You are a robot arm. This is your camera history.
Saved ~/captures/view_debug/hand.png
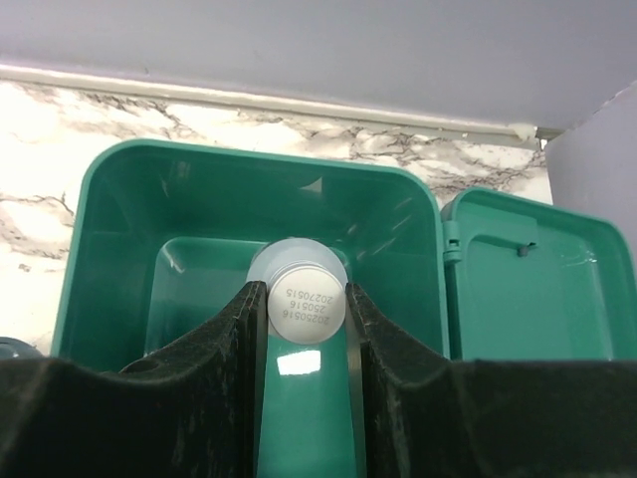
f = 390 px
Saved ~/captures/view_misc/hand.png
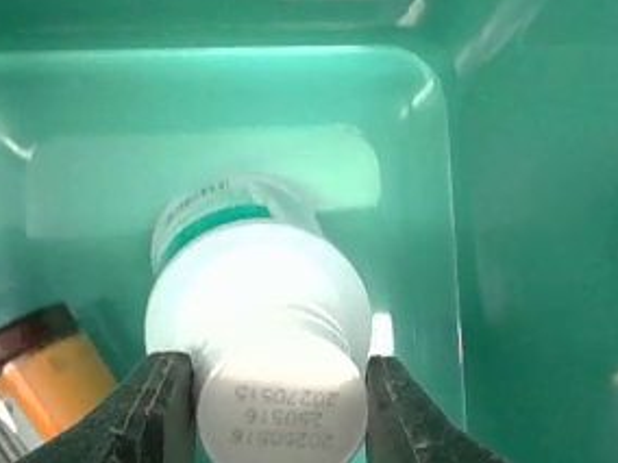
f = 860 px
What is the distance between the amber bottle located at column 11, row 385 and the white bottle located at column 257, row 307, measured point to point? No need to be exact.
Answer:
It comes to 0.07 meters.
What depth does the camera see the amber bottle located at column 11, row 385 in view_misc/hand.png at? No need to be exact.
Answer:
It's roughly 0.19 meters from the lens.
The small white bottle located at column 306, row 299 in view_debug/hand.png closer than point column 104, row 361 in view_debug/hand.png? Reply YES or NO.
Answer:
YES
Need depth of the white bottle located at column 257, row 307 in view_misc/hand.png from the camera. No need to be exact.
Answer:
Depth: 0.14 meters.
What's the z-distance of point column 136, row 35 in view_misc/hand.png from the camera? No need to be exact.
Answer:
It's roughly 0.24 meters from the lens.
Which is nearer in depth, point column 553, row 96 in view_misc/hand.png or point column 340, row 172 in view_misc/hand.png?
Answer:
The closer one is point column 553, row 96 in view_misc/hand.png.
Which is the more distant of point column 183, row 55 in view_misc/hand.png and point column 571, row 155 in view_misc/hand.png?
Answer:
Point column 183, row 55 in view_misc/hand.png, I'd say.
